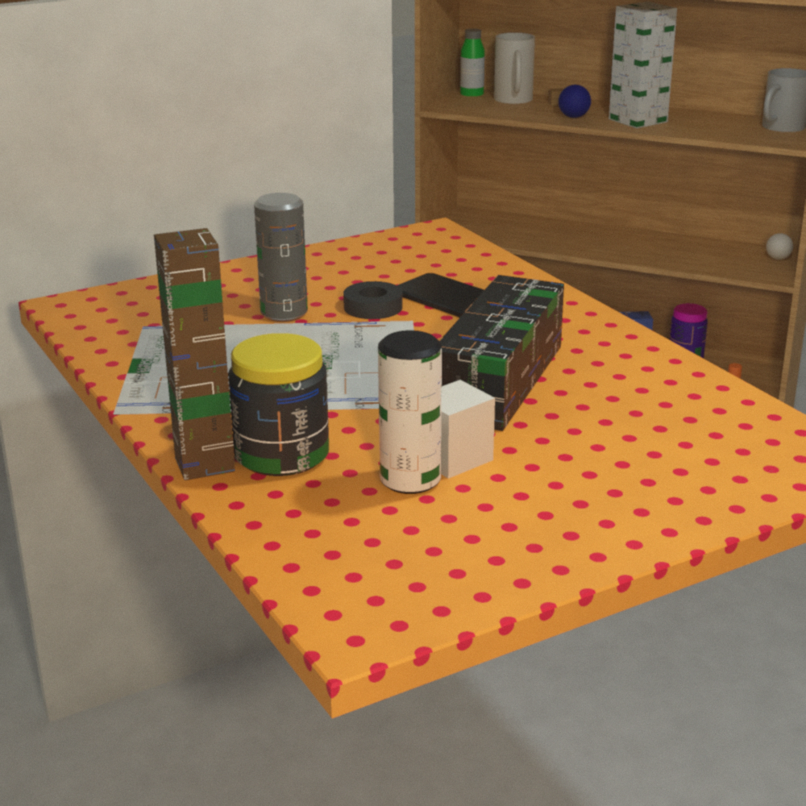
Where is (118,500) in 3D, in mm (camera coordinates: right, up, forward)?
(-404, -138, 1905)

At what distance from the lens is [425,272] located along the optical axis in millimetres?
1611

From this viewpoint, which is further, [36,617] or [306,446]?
[36,617]

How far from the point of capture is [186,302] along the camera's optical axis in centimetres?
110.0

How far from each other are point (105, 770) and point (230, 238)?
773 mm

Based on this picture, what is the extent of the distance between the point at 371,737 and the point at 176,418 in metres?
0.946

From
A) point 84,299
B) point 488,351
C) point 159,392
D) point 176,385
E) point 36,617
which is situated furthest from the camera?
point 36,617

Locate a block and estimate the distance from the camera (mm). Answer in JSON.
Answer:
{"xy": [465, 428], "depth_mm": 1163}

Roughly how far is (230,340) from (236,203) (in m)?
0.428

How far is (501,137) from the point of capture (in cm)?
253.9

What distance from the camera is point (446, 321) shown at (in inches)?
58.20

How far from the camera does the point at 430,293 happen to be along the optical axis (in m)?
1.530

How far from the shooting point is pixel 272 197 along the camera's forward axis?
1.447 metres

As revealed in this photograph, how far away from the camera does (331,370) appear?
1369mm

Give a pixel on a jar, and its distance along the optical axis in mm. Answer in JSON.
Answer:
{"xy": [279, 404], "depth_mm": 1139}

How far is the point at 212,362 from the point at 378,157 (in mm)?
834

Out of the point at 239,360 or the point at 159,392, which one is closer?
the point at 239,360

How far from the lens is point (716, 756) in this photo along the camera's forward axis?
6.303 feet

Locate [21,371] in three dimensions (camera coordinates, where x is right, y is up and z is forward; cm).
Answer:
(-50.0, 4.1, 175.4)
